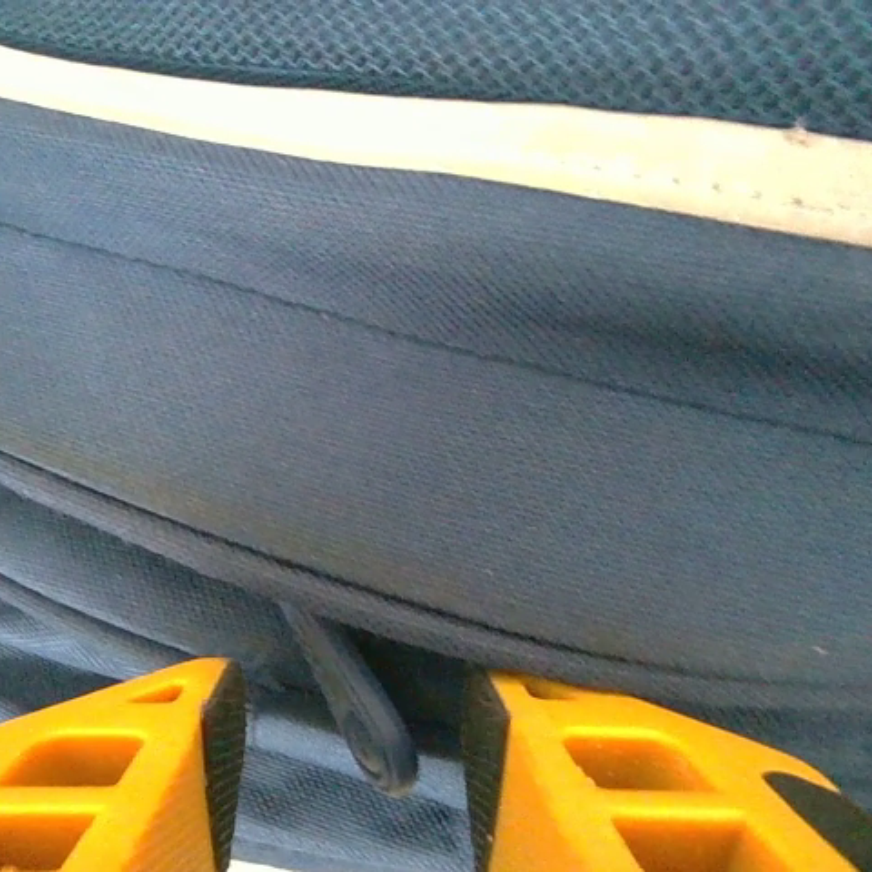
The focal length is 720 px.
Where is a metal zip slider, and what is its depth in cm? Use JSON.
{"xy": [367, 718], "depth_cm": 8.2}
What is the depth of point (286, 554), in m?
0.084
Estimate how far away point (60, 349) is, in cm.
11.3
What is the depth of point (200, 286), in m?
0.089
